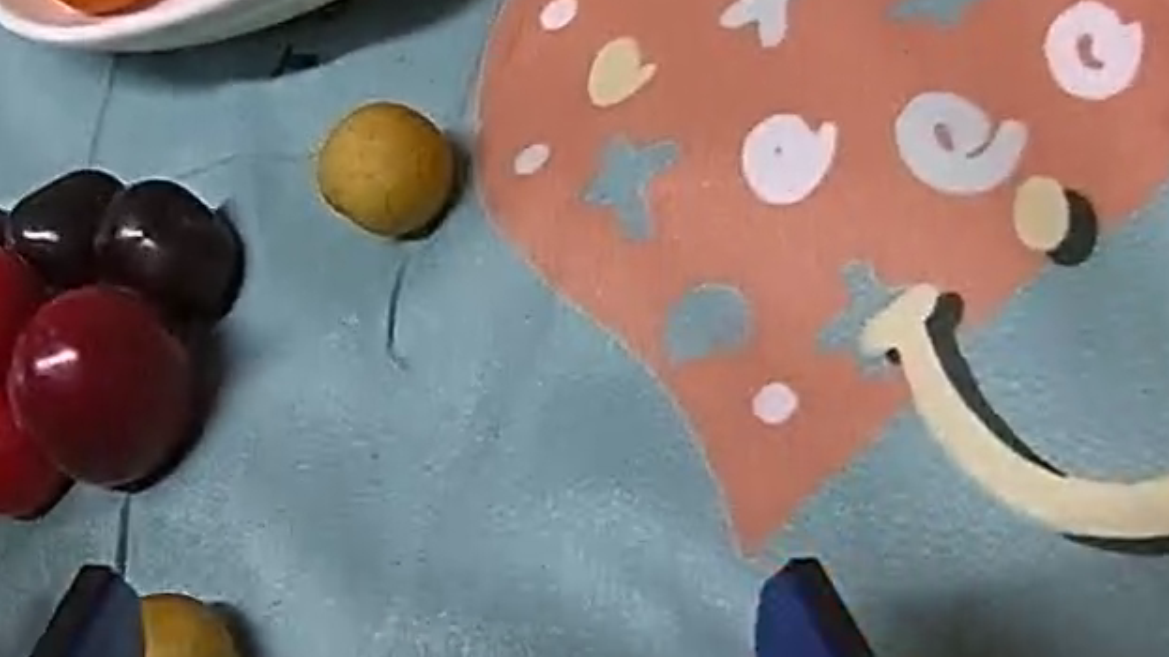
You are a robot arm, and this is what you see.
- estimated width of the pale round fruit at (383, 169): 2.7 cm
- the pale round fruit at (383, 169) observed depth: 21.5 cm
